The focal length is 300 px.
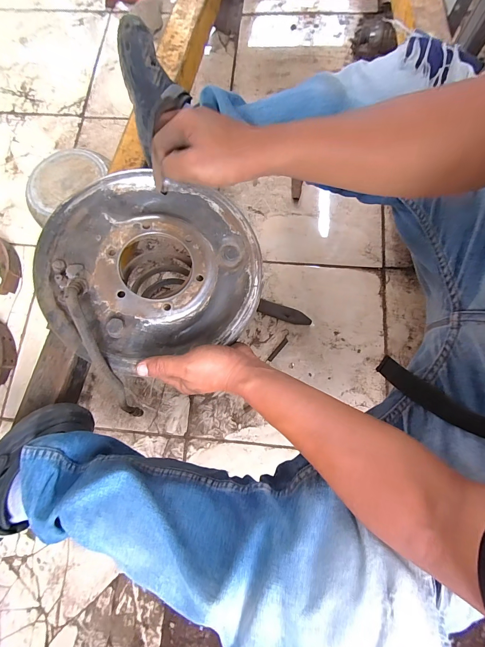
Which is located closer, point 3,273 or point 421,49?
point 421,49

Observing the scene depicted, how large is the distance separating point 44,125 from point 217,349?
0.900 m

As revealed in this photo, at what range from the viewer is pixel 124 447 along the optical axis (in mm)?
450

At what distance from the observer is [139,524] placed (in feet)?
1.086

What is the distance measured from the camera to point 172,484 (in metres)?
0.356

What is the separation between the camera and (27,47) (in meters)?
0.886

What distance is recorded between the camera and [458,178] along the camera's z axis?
27.7 cm

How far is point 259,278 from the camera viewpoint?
1.310ft

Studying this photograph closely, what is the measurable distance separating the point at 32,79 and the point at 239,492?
117.6 centimetres

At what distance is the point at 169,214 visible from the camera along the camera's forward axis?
0.412 metres

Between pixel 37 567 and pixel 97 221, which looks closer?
pixel 97 221

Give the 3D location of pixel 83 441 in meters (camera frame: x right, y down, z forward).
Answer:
(-0.219, 0.162, 0.417)

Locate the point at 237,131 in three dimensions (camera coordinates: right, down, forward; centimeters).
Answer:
(-0.5, -18.0, 28.5)

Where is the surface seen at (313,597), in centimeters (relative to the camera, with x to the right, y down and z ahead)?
(5.7, 21.9, 24.2)

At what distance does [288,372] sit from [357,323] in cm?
18.9

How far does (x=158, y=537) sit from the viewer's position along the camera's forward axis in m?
0.319

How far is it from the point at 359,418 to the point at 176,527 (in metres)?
0.219

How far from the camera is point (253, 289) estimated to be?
0.393m

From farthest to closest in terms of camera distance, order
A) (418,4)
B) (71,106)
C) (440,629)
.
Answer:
(71,106), (418,4), (440,629)

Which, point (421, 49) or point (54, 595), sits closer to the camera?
point (421, 49)

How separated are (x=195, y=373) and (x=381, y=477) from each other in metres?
0.195

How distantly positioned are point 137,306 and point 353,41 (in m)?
1.026

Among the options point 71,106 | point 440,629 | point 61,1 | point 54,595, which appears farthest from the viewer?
point 61,1
